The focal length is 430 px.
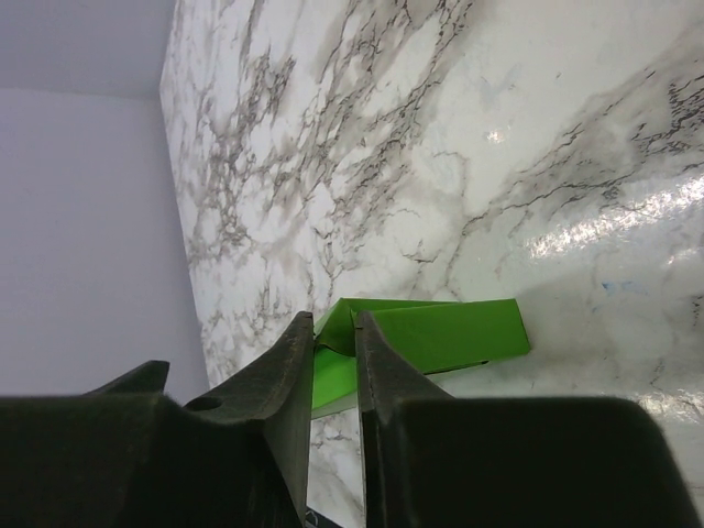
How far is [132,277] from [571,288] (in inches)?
30.68

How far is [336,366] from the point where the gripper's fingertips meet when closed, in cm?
1.6

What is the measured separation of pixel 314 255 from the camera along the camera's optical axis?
35.0 cm

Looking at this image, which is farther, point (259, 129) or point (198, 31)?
point (198, 31)

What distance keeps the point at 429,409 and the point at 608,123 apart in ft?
0.50

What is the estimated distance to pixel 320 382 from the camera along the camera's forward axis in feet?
0.53

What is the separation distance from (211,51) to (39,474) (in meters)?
0.59

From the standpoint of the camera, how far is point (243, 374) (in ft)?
0.30

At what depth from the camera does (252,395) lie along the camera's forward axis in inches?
3.19

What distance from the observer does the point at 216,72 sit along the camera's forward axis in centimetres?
52.1

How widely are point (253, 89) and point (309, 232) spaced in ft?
0.57

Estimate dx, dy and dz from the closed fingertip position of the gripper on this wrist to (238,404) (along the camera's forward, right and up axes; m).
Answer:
(-0.073, -0.014, -0.005)

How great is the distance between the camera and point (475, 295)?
0.21 m

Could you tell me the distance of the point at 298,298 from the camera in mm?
386

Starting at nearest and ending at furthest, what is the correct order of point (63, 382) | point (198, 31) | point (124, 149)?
1. point (198, 31)
2. point (63, 382)
3. point (124, 149)

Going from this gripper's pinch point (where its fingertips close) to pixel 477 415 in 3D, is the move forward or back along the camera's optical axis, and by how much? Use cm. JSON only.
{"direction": "back", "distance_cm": 11.6}

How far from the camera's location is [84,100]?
81.0 centimetres

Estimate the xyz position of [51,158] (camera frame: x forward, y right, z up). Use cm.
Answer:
(75.9, -54.0, 19.1)

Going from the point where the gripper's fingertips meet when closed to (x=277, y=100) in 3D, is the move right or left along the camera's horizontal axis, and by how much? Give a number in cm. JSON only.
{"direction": "left", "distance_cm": 6.1}

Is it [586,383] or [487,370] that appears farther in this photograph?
[487,370]

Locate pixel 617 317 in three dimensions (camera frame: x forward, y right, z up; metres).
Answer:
(0.152, 0.093, -0.018)

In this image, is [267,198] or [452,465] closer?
[452,465]

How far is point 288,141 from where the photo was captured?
1.201ft

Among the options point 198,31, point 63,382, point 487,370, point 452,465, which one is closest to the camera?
point 452,465

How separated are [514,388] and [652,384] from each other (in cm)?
6.0

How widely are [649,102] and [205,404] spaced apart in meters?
0.15

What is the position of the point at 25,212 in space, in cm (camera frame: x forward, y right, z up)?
(72.1, -55.6, 9.0)
